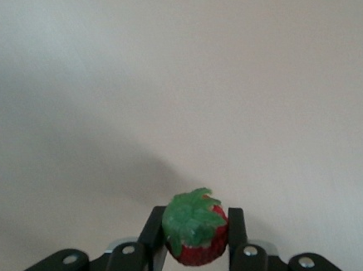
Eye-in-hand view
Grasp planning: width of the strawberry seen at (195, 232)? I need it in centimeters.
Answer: Approximately 2.8 centimeters.
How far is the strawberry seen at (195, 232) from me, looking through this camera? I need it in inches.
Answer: Approximately 5.0 inches.
